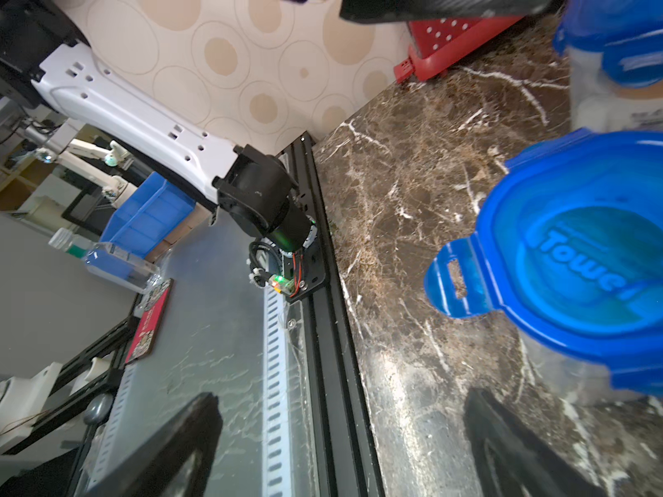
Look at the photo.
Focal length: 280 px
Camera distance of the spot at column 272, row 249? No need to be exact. approx. 45 centimeters
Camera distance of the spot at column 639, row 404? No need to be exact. approx. 17 centimeters
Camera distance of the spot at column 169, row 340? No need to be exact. approx. 54 centimeters
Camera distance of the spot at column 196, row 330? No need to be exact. approx. 50 centimeters
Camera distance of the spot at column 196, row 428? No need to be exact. approx. 8 centimeters
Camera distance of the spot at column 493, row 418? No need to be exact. approx. 8 centimeters
